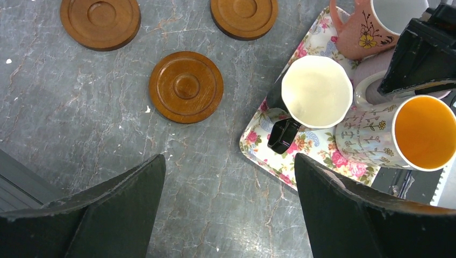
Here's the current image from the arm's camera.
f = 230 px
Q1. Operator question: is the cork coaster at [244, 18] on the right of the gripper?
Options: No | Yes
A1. Yes

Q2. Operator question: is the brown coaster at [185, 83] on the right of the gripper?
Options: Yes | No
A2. No

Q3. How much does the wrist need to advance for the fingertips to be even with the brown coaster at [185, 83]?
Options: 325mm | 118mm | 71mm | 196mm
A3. 196mm

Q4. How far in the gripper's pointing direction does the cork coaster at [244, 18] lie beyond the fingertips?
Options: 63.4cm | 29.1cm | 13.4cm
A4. 29.1cm

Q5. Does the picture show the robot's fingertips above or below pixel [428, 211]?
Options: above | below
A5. above

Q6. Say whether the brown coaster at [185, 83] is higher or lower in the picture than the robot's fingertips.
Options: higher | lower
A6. higher

